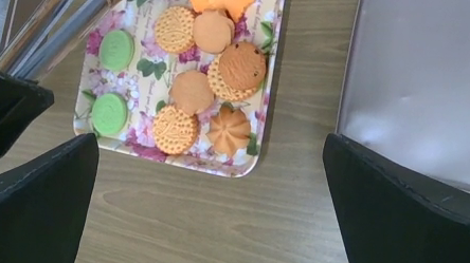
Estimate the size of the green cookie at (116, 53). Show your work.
True span ≈ 4.4 cm
Endpoints: (116, 30), (116, 71)
Apparent span = 71 - 30 = 41 px
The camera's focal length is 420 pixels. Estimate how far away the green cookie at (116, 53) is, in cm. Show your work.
Distance = focal length × true span / apparent span = 420 × 4.4 / 41 = 45.1 cm
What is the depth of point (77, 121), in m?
0.446
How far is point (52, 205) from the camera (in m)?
0.108
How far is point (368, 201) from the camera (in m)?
0.110
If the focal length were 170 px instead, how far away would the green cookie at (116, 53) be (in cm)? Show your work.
Distance = focal length × true span / apparent span = 170 × 4.4 / 41 = 18.2 cm
